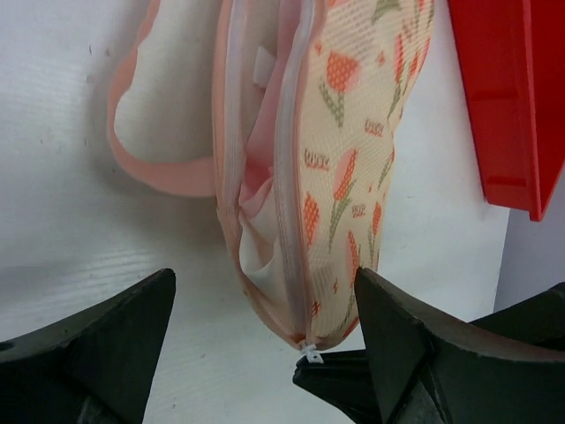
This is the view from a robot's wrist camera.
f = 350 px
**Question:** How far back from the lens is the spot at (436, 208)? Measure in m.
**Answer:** It's 0.45 metres away.

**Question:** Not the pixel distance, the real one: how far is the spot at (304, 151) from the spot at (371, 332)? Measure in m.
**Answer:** About 0.07 metres, straight-line.

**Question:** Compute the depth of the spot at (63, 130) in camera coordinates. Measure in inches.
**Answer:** 6 inches or so.

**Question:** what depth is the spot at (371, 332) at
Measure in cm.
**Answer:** Somewhere near 12 centimetres.

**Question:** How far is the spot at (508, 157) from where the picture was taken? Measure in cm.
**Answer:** About 47 centimetres from the camera.

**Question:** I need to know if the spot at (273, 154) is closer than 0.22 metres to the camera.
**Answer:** Yes

